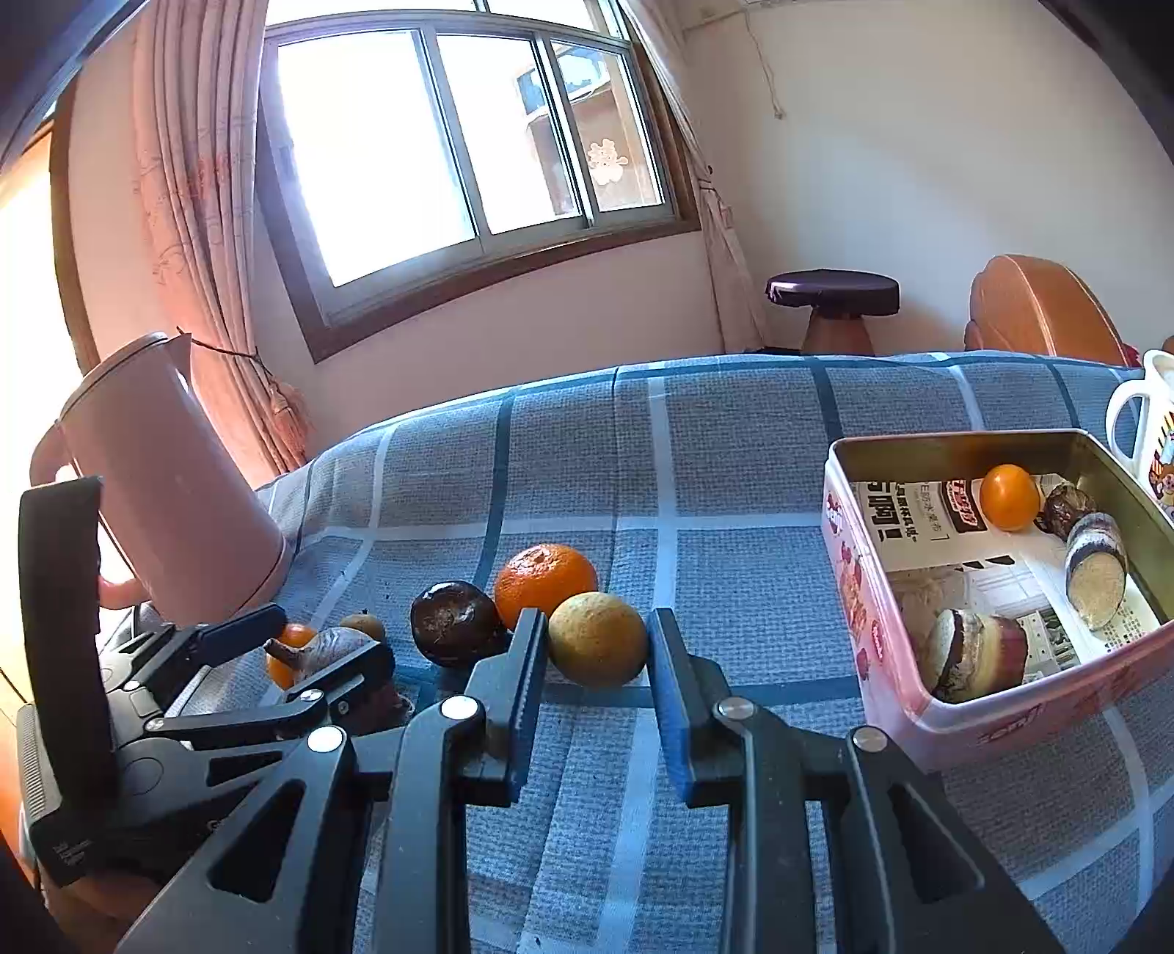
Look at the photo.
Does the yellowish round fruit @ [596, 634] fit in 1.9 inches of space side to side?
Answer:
yes
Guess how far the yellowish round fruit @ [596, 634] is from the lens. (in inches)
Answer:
around 4.2 inches
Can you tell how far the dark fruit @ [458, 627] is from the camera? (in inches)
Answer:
around 7.5 inches
